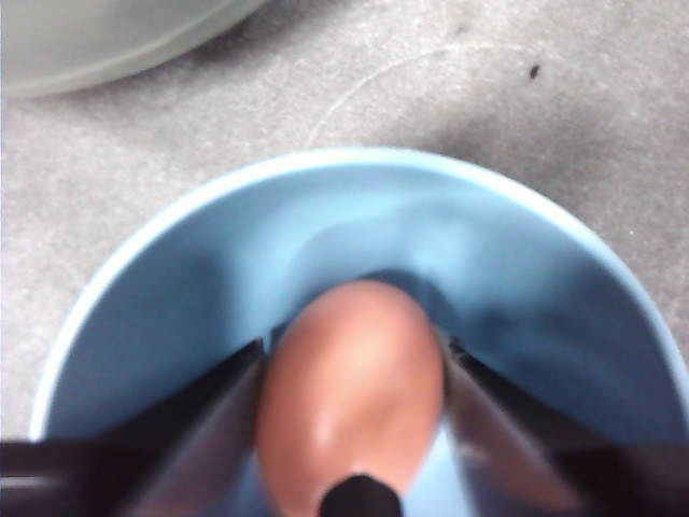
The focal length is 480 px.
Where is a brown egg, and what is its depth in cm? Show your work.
Pixel: (352, 393)
Edge pixels: (261, 399), (440, 399)
Size in the image = 440 - 261 = 179 px
True size ~ 4.1 cm
Distance = focal length * true size / size in the image = 480 * 4.1 / 179 = 11.0 cm
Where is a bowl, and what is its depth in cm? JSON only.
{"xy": [508, 274], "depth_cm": 11.2}
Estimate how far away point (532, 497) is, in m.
0.083
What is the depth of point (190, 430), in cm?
8.5
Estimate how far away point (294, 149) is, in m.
0.145
